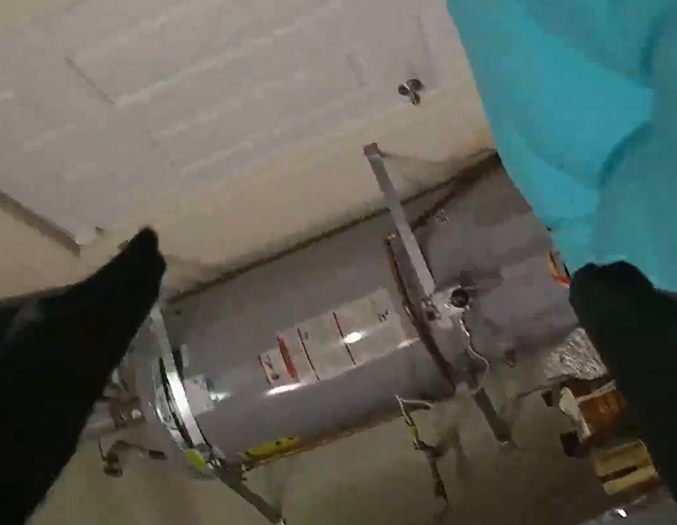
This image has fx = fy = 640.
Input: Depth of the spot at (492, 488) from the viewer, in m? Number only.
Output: 2.219
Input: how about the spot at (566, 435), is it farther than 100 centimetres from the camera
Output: Yes.
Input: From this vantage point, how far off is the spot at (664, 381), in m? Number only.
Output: 0.091
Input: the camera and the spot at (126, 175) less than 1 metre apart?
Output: No.
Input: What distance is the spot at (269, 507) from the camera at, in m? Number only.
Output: 2.407
